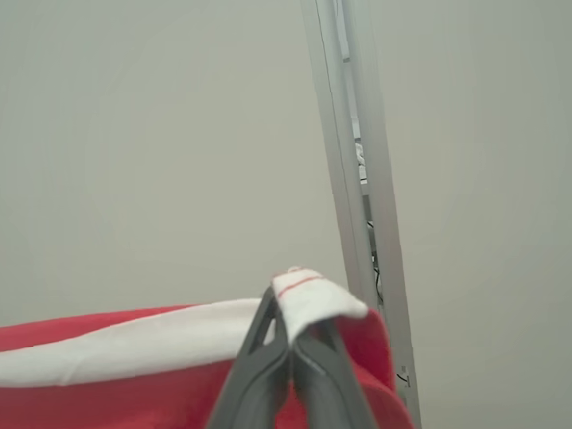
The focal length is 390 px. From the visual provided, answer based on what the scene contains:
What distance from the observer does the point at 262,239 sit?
583 mm

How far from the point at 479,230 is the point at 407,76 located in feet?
0.664

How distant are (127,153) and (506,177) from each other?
54.1 centimetres

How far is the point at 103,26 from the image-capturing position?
1.959 ft

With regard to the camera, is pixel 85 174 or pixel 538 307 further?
pixel 85 174

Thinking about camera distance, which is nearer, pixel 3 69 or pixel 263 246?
pixel 263 246

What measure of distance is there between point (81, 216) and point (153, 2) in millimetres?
378

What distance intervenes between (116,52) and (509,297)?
2.105 feet

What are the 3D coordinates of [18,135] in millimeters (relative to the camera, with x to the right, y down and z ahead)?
(-486, -143, 716)

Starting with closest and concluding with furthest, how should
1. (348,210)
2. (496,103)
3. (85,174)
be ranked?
(496,103) < (348,210) < (85,174)

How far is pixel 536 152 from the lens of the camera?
1.422ft

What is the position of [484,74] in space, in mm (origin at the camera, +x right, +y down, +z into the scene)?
(220, -155, 439)

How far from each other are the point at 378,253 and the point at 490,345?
0.180 m

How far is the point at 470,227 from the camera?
477 millimetres

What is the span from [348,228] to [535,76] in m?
0.273

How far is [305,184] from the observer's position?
54.3cm

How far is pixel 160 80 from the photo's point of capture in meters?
0.583

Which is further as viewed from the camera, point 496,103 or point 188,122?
point 188,122

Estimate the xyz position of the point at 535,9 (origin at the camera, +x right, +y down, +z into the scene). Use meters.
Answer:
(0.259, -0.213, 0.408)

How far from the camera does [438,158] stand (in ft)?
1.564

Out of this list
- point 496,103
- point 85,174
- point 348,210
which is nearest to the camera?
point 496,103

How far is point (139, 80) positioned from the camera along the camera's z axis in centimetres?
59.7

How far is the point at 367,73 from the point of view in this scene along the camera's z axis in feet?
1.591
